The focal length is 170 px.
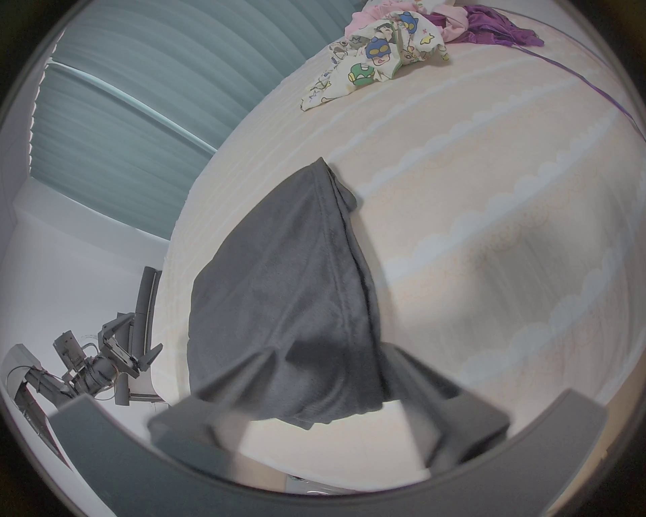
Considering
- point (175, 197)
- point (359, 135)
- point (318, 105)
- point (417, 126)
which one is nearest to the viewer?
point (417, 126)

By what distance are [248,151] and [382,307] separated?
1.662 ft

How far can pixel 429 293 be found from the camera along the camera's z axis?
0.308 ft

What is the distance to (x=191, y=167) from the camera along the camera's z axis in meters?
1.30

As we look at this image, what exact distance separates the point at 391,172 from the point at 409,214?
47 millimetres

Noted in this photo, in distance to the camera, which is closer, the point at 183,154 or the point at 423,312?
the point at 423,312

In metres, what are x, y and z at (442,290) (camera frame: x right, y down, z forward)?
(0.070, 0.019, 0.090)

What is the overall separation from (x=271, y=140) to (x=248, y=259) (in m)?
0.30

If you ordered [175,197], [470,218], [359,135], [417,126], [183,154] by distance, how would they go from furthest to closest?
[175,197] > [183,154] > [359,135] > [417,126] > [470,218]

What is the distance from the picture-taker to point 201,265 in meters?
0.34

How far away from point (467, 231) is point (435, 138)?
0.09 meters

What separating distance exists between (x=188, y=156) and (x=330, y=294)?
74.40 inches

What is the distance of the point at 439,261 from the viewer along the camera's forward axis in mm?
95

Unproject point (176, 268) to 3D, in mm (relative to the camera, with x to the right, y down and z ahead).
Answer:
(-537, 37, 527)

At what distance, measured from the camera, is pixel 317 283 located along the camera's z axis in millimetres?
140

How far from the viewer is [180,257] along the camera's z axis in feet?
1.75

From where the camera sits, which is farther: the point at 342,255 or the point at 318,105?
the point at 318,105

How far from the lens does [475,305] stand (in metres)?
0.08

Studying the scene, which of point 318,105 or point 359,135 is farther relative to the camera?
point 318,105

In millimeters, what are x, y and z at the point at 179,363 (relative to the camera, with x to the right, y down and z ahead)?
(-328, 240, 292)

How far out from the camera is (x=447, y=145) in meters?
0.11

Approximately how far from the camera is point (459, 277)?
0.282 ft

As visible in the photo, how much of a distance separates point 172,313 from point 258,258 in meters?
0.47
